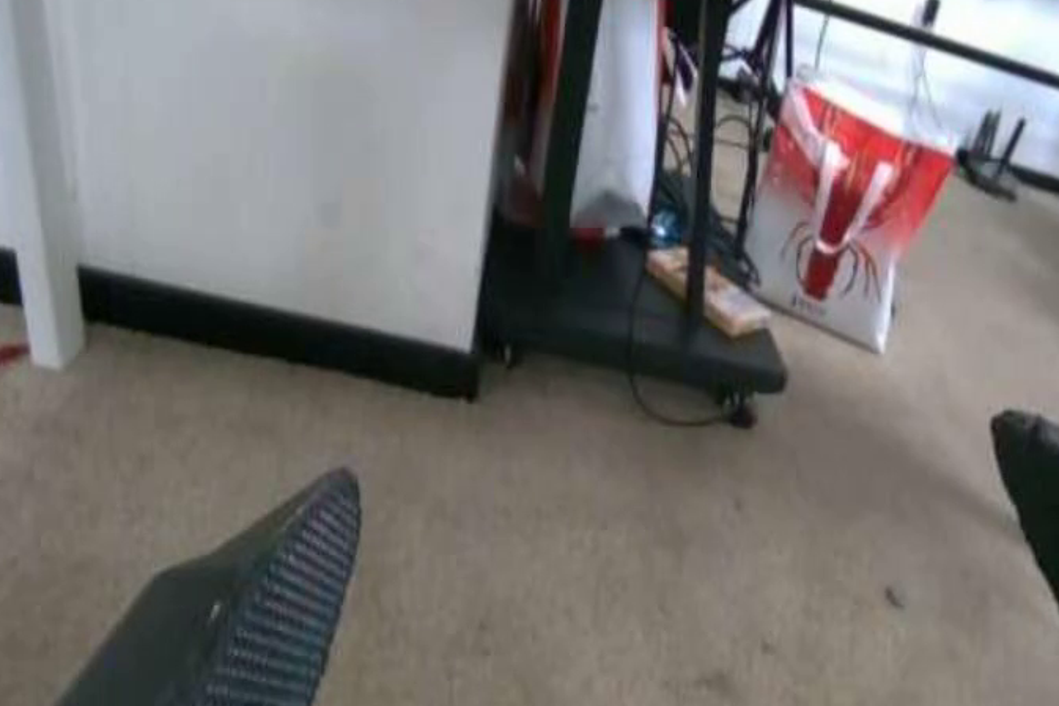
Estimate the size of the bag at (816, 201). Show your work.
True span: about 25.3 cm
Opposite edges: (762, 181), (911, 236)
Apparent span = sqrt((911 - 762)^2 + (236 - 181)^2) = 159 px
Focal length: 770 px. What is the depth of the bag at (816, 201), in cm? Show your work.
Depth = focal length * true span / apparent span = 770 * 25.3 / 159 = 122.5 cm
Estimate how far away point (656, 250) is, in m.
1.168
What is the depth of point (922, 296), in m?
1.634
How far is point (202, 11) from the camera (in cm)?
73.6
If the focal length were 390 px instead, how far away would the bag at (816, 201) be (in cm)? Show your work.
Depth = focal length * true span / apparent span = 390 * 25.3 / 159 = 62.1 cm
